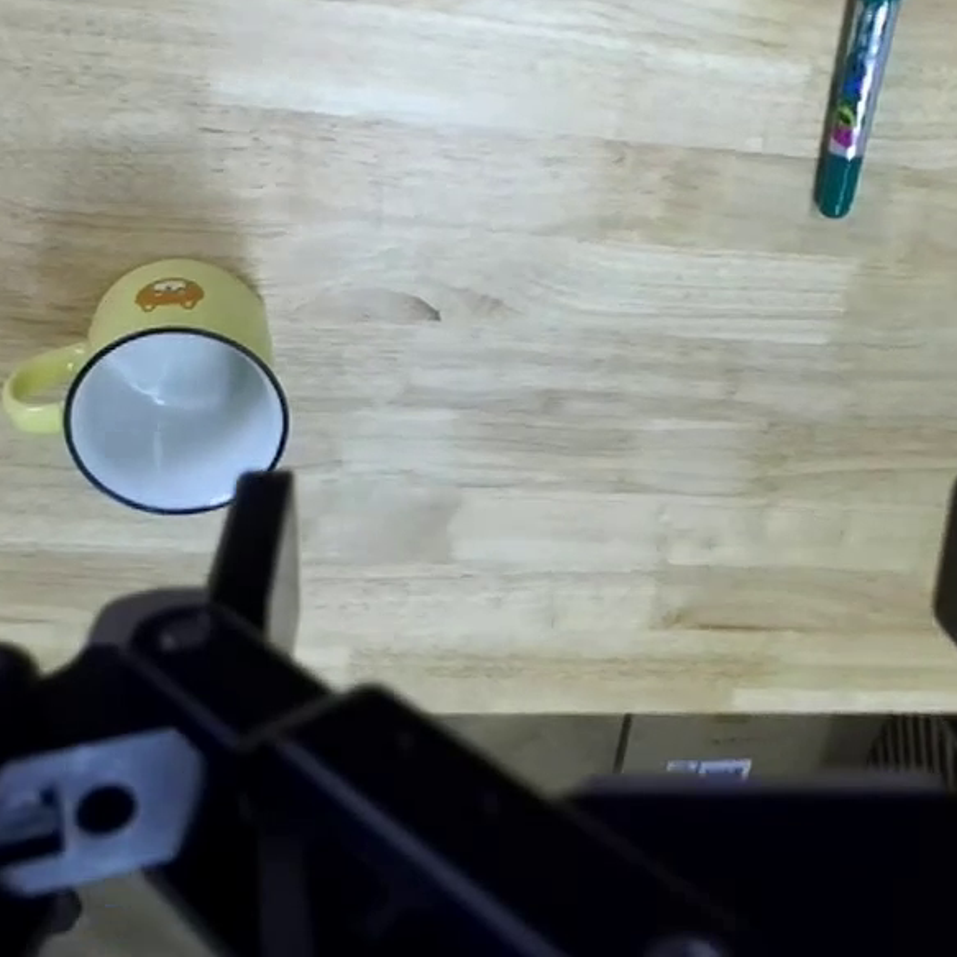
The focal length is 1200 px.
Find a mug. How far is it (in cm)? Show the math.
Position in the image: (164, 404)
Edge pixels: (82, 470), (264, 312)
Apparent size = √((264 − 82)² + (470 − 312)²) = 241 px
Real size ≈ 10.7 cm
Distance = focal length × real size / apparent size = 1200 × 10.7 / 241 = 53.3 cm
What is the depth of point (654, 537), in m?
0.705
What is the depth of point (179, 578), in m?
0.674
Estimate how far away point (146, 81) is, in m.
0.534
